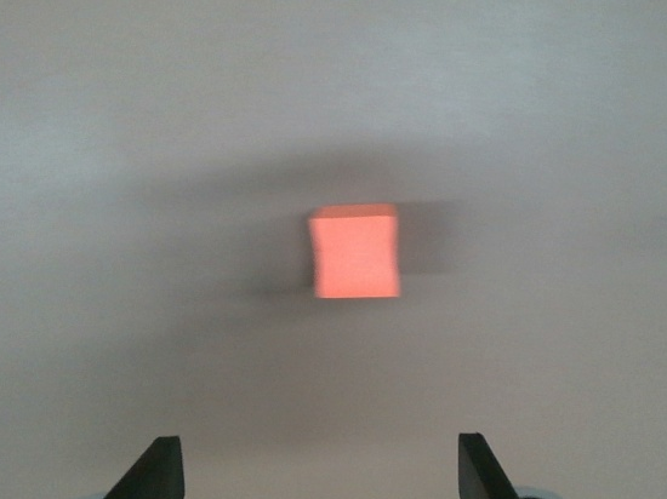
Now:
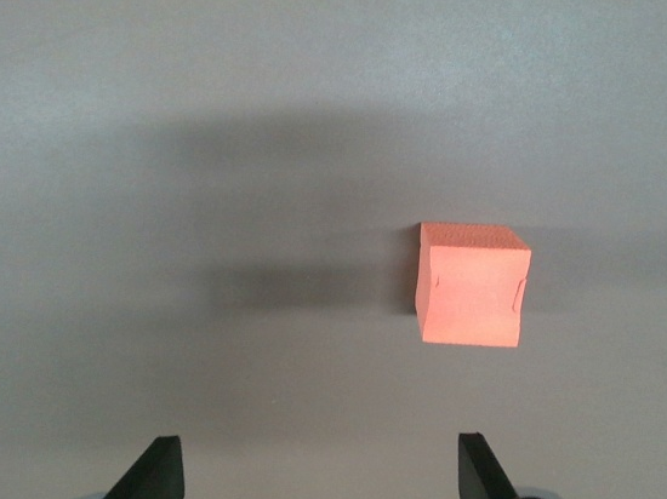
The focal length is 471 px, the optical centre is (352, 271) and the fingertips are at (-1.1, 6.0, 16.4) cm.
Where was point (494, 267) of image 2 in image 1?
[367, 230]
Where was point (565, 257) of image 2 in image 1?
[438, 225]
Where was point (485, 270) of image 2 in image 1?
[361, 233]
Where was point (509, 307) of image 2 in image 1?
[385, 260]
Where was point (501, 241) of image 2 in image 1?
[372, 211]
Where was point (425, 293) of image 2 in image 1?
[318, 259]
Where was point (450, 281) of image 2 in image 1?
[335, 245]
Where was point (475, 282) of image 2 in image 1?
[354, 244]
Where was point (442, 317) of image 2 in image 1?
[331, 274]
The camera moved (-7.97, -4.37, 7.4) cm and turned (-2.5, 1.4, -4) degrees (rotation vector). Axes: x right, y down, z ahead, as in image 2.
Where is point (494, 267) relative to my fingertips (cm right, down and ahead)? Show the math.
Match in image 1: (367, 230)
Lens distortion: small
Without the rotation = (367, 230) rotated by (2.5, -1.4, 4) degrees = (359, 210)
Shift in x = 359 - 494 = -135 px
Pixels from centre = 359 - 352 = 7 px
Depth = (focal length · move right - pixels from centre · move ahead) / shift = (471 · (-7.97) - 7 · 7.4) / (-135) = (-3753.87 - 51.8) / (-135) = -3805.67 / (-135) = 28.2 cm
Right of the camera = (x - centre x) · depth / focal length = (494 - 352) · 28.2 / 471 = 8.5 cm
Down from the camera = (y - centre y) · depth / focal length = (267 - 271) · 28.2 / 471 = -0.2 cm
From the fingertips = (right, down, depth) - fingertips = (8.5, -0.2, 28.2) - (-1.1, 6.0, 16.4) = (9.6, -6.2, 11.8) cm
Between the fingers? no
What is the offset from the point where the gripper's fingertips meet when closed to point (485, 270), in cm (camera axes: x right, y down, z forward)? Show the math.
Match in image 1: (361, 233)
Lens distortion: small
Without the rotation = (361, 233) rotated by (2.5, -1.4, 4) degrees = (353, 213)
Shift in x = 353 - 485 = -132 px
Pixels from centre = 353 - 352 = 1 px
Depth = (focal length · move right - pixels from centre · move ahead) / shift = (471 · (-7.97) - 1 · 7.4) / (-132) = (-3753.87 - 7.4) / (-132) = -3761.27 / (-132) = 28.5 cm
Right of the camera = (x - centre x) · depth / focal length = (485 - 352) · 28.5 / 471 = 8.0 cm
Down from the camera = (y - centre y) · depth / focal length = (270 - 271) · 28.5 / 471 = -0.1 cm
From the fingertips = (right, down, depth) - fingertips = (8.0, -0.1, 28.5) - (-1.1, 6.0, 16.4) = (9.1, -6.1, 12.1) cm
Between the fingers? no
